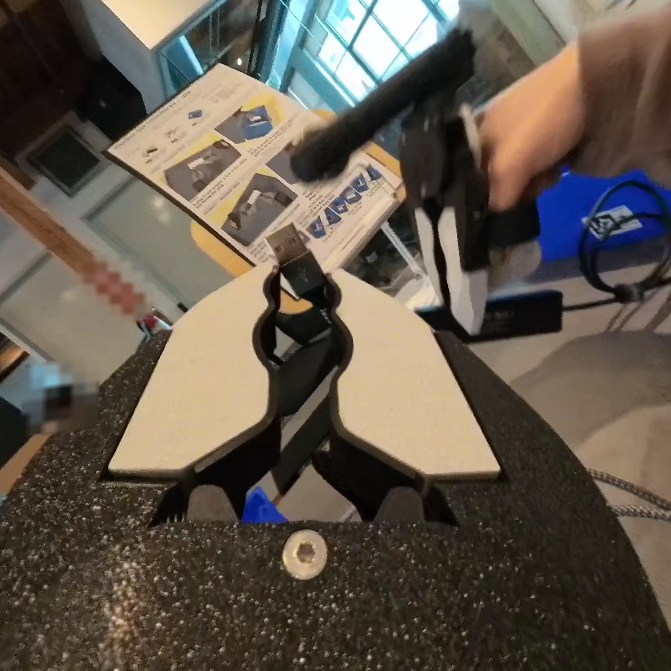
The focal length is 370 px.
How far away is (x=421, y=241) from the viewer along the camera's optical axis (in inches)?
11.35

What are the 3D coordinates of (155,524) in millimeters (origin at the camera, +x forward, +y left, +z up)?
(57, 27, -28)

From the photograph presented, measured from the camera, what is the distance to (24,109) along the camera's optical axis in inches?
117.52

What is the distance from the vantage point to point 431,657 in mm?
45

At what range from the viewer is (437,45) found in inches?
7.98

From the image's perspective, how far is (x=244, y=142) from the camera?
585 millimetres

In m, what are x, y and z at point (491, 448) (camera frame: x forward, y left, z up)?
(0.071, -0.027, -0.019)

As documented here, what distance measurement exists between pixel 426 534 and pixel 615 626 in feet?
0.077

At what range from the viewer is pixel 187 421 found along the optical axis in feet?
0.231

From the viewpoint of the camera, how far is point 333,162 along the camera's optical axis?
0.699 ft

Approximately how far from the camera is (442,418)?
76 millimetres

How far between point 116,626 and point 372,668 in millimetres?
29

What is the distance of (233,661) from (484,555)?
0.107 feet

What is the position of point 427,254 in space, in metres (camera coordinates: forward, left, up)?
(0.286, -0.068, 0.066)

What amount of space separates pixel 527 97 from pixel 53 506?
272 millimetres

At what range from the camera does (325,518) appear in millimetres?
448
